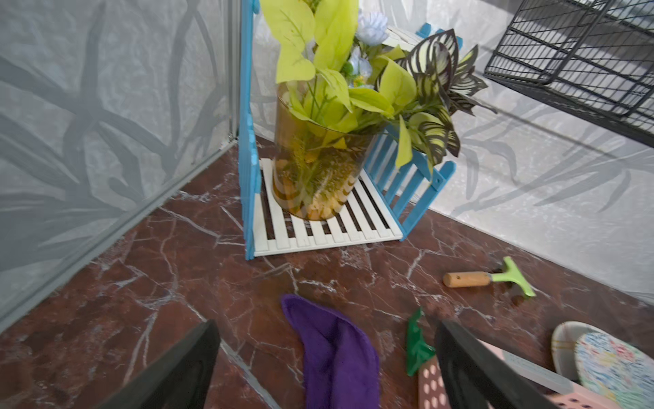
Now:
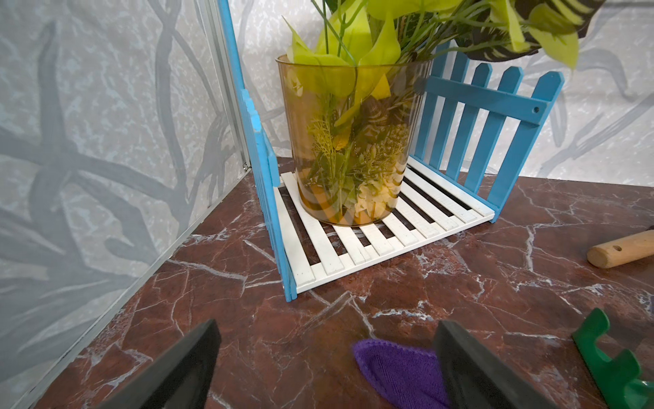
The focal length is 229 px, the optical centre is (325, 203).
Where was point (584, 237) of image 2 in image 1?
[449, 266]
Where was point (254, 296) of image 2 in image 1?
[223, 251]
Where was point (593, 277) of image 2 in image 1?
[439, 290]
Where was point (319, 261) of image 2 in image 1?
[274, 238]
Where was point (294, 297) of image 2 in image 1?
[251, 258]
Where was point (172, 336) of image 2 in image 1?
[162, 264]
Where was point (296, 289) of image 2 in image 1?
[254, 253]
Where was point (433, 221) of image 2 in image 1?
[360, 230]
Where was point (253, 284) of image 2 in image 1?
[223, 241]
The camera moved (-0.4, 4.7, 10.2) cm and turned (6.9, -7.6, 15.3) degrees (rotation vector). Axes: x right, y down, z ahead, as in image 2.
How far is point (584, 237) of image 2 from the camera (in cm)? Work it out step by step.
Match in image 1: (449, 266)
Lens distortion: small
With the camera's turn undone = (449, 266) rotated by (-6.9, 7.6, -15.3) degrees = (515, 259)
Parallax in x = 515 - 584 = -69 px
Pixels from centre = 515 - 325 = 190 px
Depth = (focal length * move right - pixels from centre * move ahead) / parallax = (229 * (-0.4) - 190 * 10.2) / (-69) = (-91.6 - 1938) / (-69) = -2029.6 / (-69) = 29.4 cm
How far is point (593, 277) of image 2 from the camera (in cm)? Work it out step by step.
Match in image 1: (439, 290)
Lens distortion: small
With the camera's turn undone = (439, 290) rotated by (-6.9, 7.6, -15.3) degrees = (513, 289)
Parallax in x = 513 - 593 = -80 px
Pixels from centre = 513 - 325 = 188 px
Depth = (focal length * move right - pixels from centre * move ahead) / parallax = (229 * (-0.4) - 188 * 10.2) / (-80) = (-91.6 - 1917.6) / (-80) = -2009.2 / (-80) = 25.1 cm
